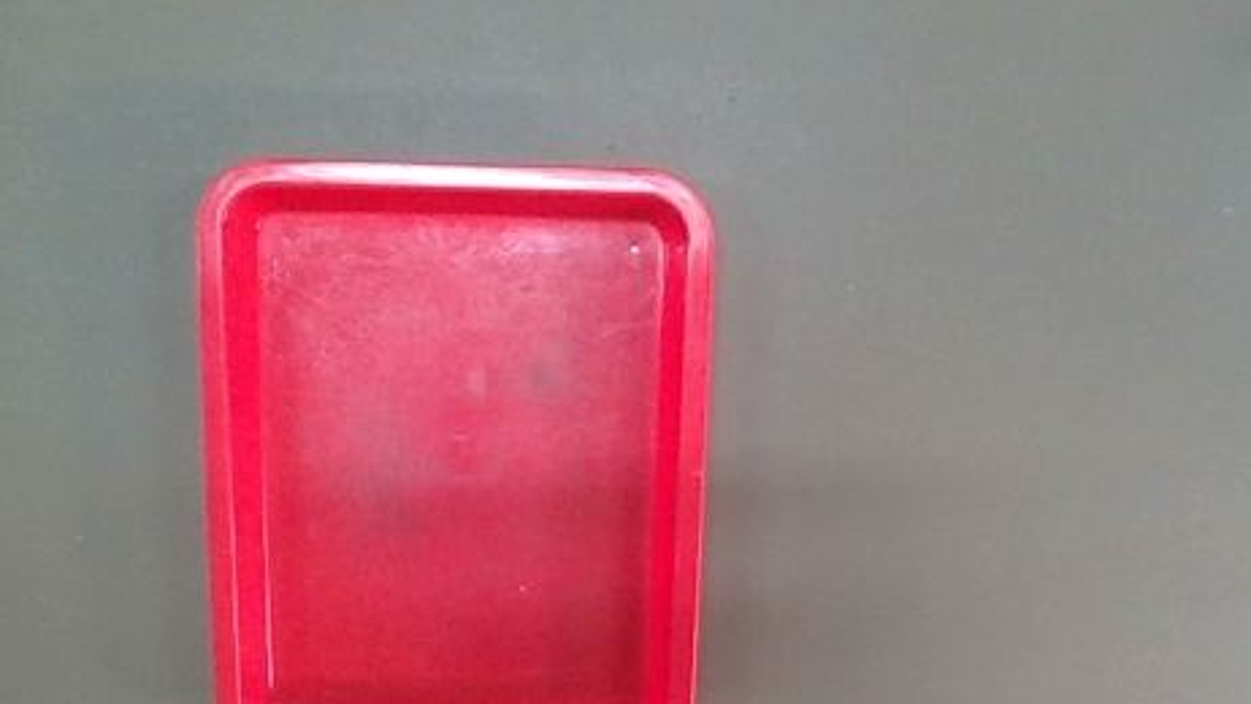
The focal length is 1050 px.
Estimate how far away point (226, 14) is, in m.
0.538
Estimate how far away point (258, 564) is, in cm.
58.4
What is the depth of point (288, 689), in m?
0.606
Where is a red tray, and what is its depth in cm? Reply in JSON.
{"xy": [456, 361], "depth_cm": 57.3}
